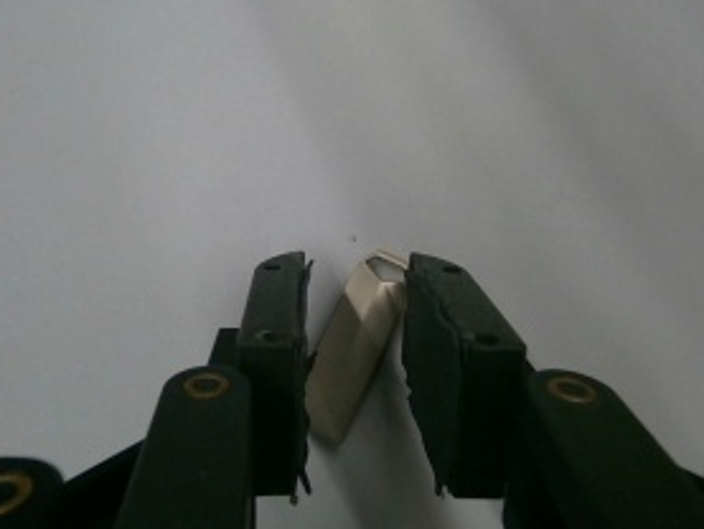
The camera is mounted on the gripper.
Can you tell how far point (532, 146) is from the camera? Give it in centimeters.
13
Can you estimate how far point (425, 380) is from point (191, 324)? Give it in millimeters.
54
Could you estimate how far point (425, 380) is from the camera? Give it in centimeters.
8
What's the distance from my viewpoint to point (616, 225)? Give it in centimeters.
12
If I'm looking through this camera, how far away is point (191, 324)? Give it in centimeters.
11
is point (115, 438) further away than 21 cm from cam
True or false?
False
